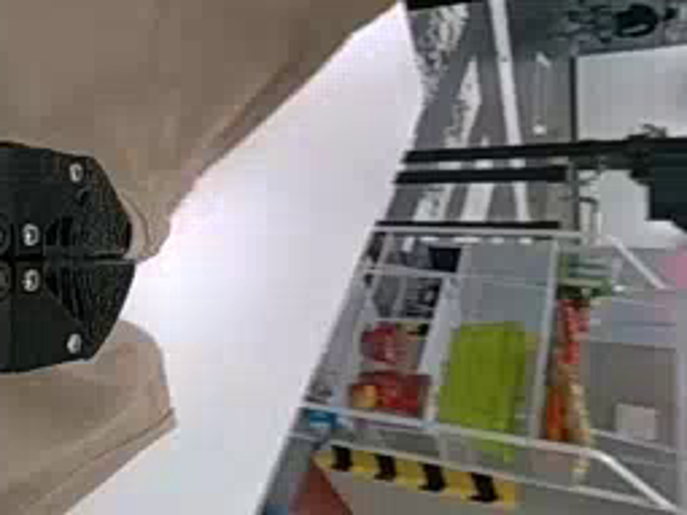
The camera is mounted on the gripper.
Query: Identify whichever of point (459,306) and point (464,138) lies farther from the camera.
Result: point (464,138)
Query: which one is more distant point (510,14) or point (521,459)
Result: point (510,14)
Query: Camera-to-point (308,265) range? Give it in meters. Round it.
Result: 0.6
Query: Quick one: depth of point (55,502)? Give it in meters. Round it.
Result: 0.3
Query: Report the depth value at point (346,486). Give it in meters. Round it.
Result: 2.5
